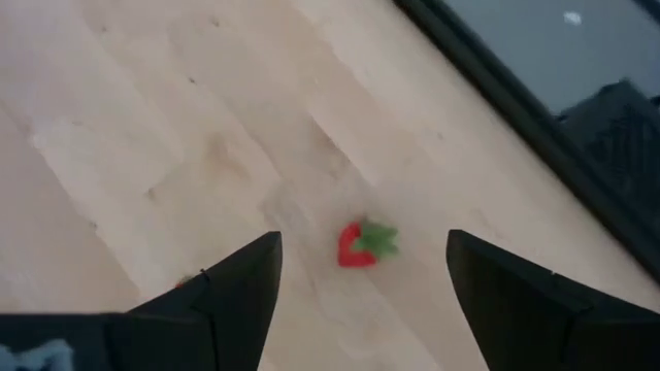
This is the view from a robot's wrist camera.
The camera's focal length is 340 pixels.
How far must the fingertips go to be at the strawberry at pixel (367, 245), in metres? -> About 0.146 metres
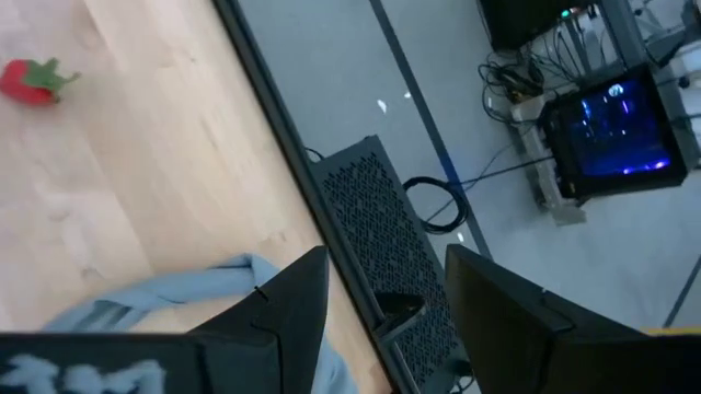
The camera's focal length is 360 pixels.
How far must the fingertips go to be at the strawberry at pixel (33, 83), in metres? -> About 0.315 metres
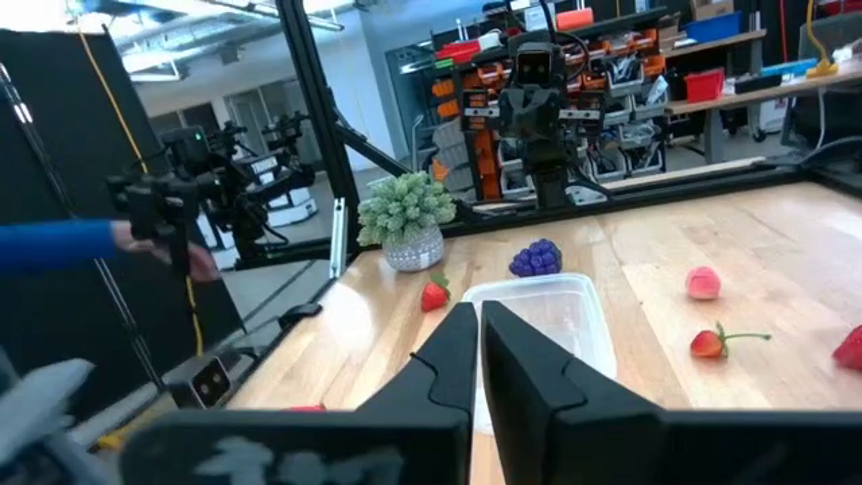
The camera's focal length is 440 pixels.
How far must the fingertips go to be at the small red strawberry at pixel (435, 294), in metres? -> About 0.418 metres
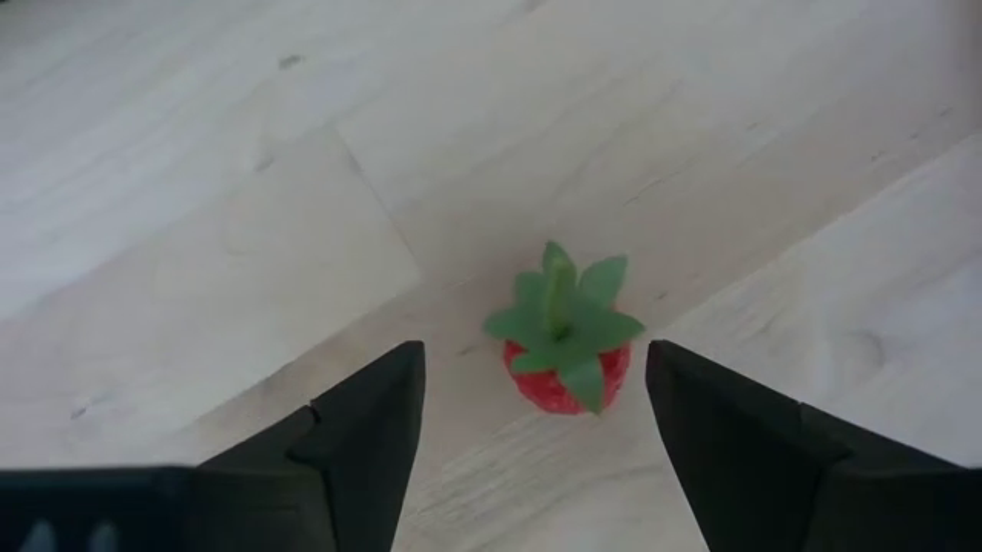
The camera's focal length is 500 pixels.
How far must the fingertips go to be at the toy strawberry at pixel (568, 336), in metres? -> About 0.014 metres
